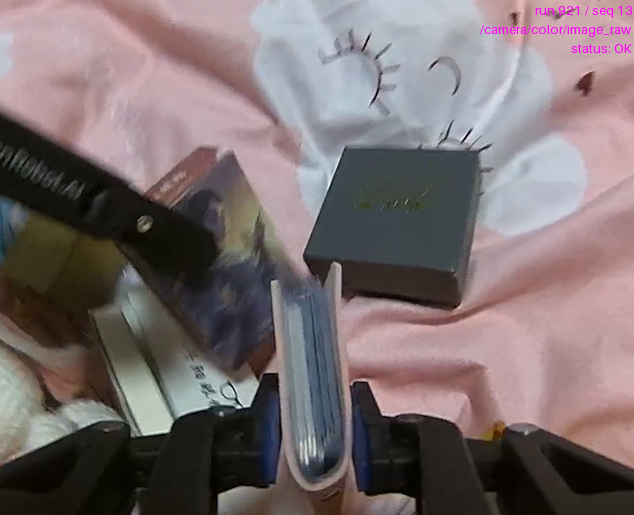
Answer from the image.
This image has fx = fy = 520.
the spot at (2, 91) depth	11.5 in
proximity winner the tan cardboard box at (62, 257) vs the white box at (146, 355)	the white box
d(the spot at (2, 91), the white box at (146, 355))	8.6 in
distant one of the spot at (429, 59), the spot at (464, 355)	the spot at (429, 59)
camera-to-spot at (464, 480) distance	2.9 in
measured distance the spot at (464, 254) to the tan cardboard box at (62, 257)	8.1 in
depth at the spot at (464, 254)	8.9 in
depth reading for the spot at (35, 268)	10.3 in
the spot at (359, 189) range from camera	10.2 in
